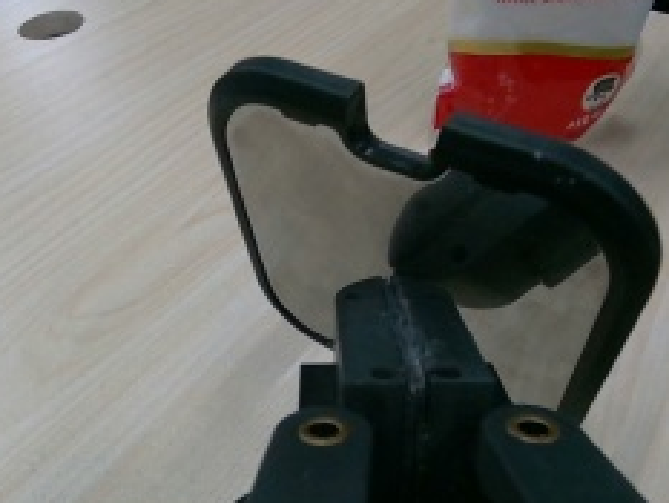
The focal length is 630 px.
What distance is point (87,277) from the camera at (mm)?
286 mm
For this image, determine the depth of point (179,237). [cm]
30.4 cm
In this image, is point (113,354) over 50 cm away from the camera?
no
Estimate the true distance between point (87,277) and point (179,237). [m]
0.046 m
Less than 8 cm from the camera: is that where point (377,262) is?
no
